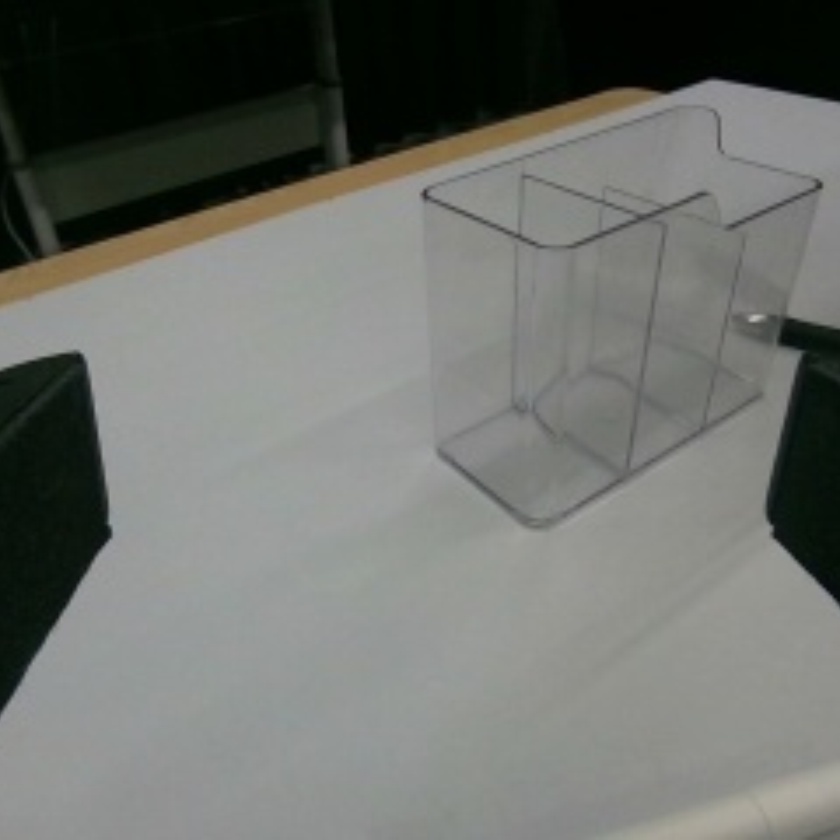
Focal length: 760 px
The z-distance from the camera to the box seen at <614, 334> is 22.6 cm.
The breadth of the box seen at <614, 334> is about 13.5 cm.
